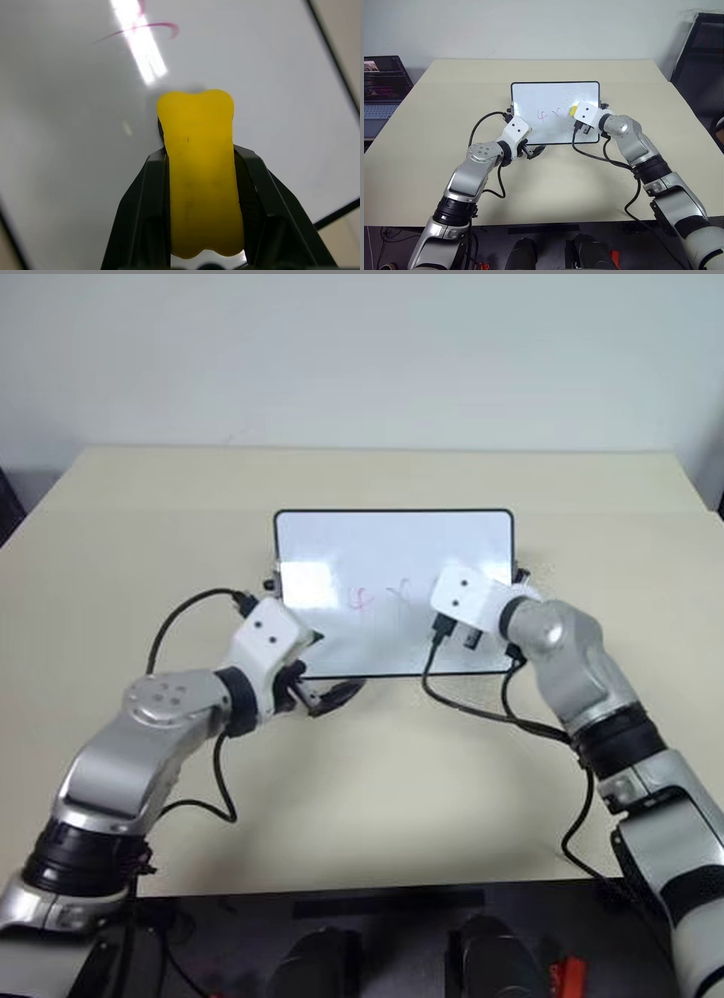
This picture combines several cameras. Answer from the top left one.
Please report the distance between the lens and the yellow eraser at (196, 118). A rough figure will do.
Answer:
I'd say 0.09m.
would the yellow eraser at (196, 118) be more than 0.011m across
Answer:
Yep
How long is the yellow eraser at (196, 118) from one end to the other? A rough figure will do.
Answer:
Maybe 0.06m.
